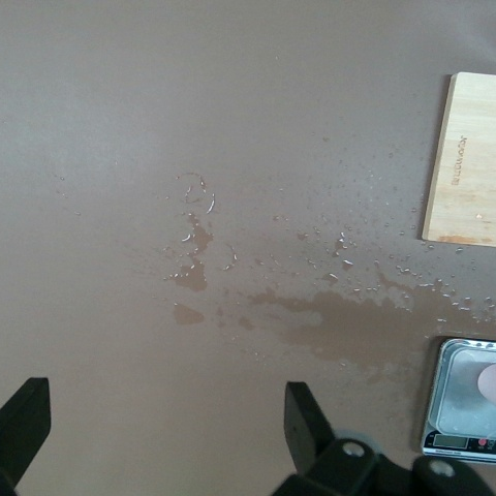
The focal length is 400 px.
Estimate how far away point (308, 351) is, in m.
0.635
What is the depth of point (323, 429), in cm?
11.6
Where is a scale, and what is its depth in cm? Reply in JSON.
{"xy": [466, 429], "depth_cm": 61.4}
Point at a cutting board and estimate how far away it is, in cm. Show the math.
Location: (473, 209)
Opposite edges: (471, 244), (487, 74)
Span in pixels = sqrt((487 - 471)^2 + (244 - 74)^2) = 171 px
Real span ≈ 24.1 cm
Depth = focal length * real span / span in pixels = 400 * 24.1 / 171 = 56.4 cm
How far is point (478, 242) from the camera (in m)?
0.592
